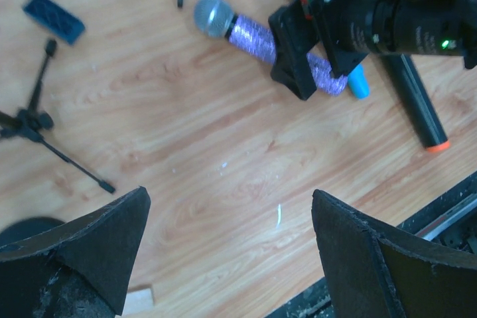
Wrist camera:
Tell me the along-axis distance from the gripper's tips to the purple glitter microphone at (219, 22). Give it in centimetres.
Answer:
30.3 cm
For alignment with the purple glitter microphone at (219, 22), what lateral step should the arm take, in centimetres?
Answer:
Left by 1.6 cm
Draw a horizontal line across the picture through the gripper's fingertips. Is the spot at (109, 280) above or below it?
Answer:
Below
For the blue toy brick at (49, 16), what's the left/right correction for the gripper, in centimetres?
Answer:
Left by 23.1 cm
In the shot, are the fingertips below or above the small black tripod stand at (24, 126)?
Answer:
Below
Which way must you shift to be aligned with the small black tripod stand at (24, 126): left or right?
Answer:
Left
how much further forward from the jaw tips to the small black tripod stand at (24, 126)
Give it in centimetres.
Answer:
15.0 cm
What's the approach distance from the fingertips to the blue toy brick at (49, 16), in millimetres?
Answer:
289 mm
